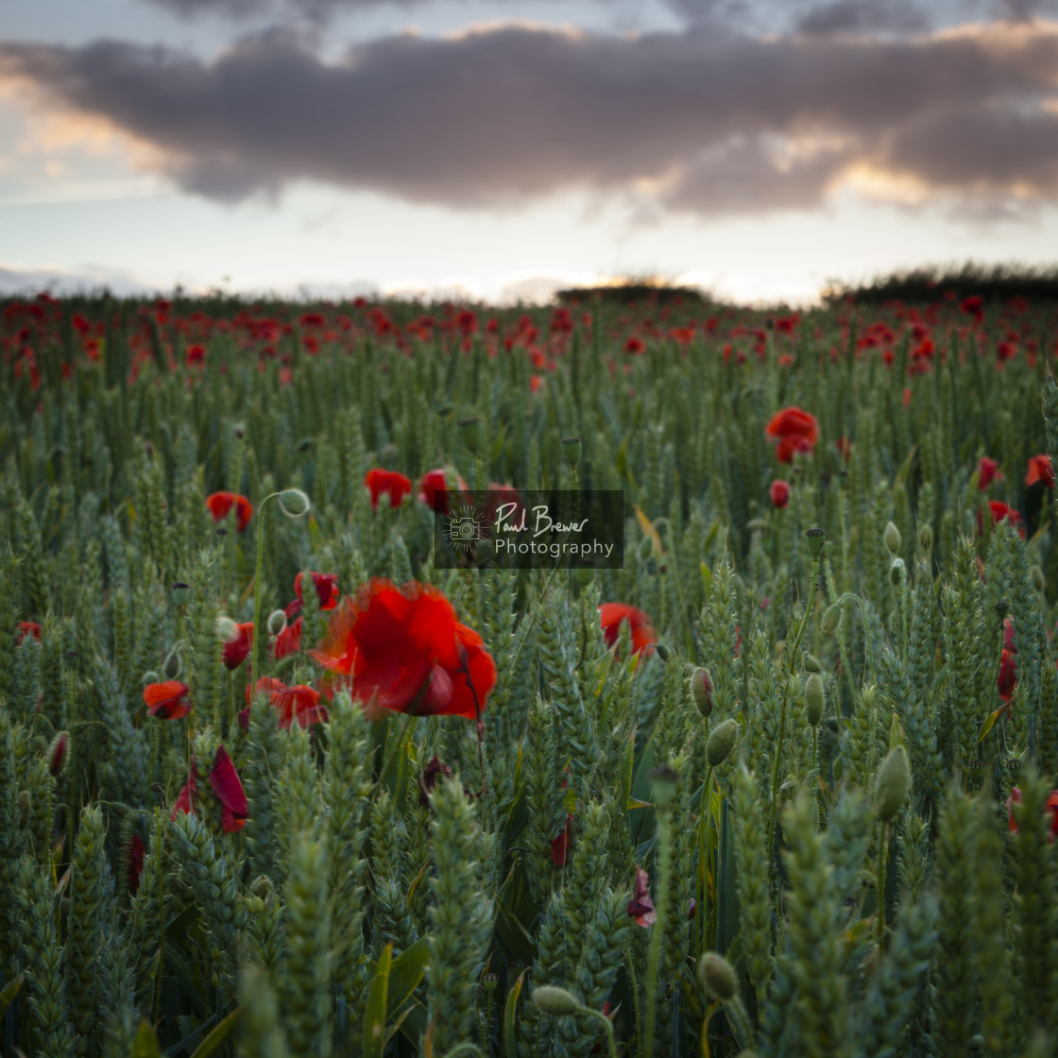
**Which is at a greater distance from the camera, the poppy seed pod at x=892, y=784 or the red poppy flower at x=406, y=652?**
red poppy flower

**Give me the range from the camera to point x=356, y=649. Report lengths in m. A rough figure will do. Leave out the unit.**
0.45

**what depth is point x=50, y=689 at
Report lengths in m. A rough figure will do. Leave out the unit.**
0.58

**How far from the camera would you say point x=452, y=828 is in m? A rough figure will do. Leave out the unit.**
0.32

